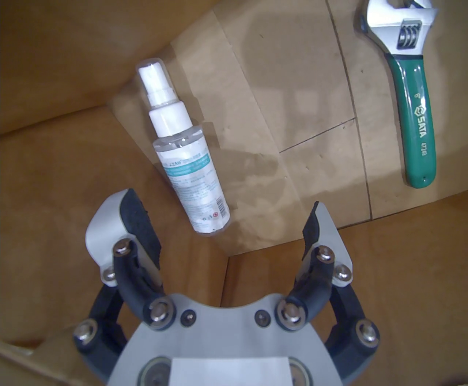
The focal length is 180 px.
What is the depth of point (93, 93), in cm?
11.5
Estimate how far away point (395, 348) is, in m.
0.10
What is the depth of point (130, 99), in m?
0.14
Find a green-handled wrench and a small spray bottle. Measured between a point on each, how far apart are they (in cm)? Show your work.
Green-handled wrench: pixel (400, 31), depth ~ 8.9 cm
Small spray bottle: pixel (181, 148), depth ~ 12.5 cm
Offset in the image plane ~ 15.2 cm
Depth offset = 12.5 - 8.9 = 3.6 cm
Distance = sqrt(offset in the image plane**2 + depth offset**2) = sqrt(15.2**2 + 3.6**2) = 15.6 cm
